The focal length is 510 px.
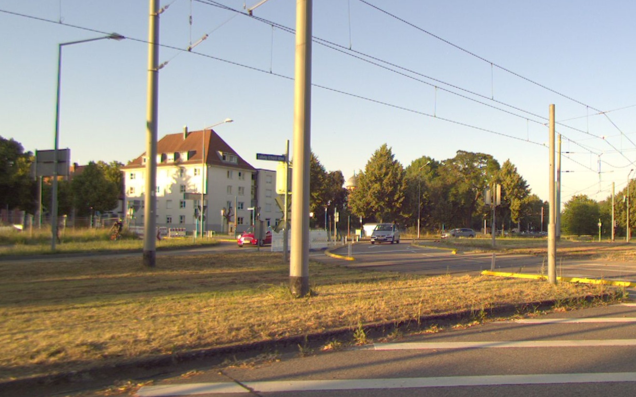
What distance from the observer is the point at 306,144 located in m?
9.03

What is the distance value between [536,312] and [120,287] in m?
7.96

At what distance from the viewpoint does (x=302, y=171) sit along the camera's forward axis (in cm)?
908

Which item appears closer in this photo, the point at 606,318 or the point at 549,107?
the point at 606,318

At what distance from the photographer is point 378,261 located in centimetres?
1646

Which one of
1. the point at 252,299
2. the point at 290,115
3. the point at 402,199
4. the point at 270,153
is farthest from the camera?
the point at 402,199

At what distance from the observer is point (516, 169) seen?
73095 millimetres

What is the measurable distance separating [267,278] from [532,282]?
18.7 ft

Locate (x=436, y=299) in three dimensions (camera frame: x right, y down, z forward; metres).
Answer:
(1.72, 1.42, 7.27)

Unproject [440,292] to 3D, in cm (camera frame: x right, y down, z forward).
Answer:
(190, 140, 773)

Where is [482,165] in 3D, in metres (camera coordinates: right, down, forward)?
(25.16, -4.91, 75.97)

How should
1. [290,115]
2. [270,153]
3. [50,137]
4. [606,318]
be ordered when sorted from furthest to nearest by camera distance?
[50,137], [270,153], [290,115], [606,318]

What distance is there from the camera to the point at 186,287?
10657 mm

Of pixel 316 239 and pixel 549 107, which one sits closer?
pixel 549 107

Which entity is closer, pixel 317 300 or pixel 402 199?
pixel 317 300

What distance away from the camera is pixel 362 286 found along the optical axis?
9319 mm

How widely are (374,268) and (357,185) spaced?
55899 mm

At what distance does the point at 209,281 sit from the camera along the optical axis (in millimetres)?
11529

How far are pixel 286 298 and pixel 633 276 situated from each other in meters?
7.99

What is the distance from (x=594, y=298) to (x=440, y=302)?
10.6ft

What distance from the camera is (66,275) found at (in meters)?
12.8

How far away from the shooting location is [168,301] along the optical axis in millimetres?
8713

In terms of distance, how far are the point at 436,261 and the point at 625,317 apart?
9400 mm
